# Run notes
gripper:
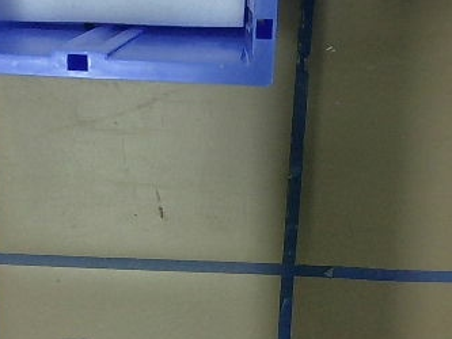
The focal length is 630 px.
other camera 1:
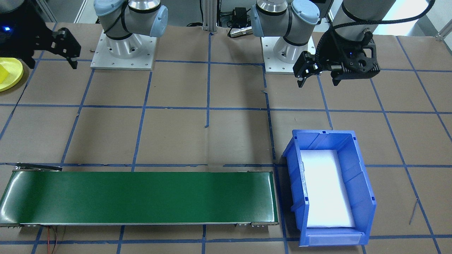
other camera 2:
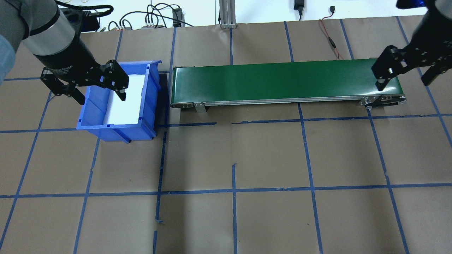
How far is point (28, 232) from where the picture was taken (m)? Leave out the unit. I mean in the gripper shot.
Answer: 0.501
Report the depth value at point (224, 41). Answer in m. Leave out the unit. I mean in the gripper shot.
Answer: 0.402
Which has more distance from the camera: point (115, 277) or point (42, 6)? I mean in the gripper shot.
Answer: point (115, 277)
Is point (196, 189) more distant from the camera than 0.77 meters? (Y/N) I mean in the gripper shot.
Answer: N.
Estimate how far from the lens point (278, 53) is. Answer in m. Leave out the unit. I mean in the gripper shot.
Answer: 0.452
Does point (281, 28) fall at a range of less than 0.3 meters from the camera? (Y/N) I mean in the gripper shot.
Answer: N.
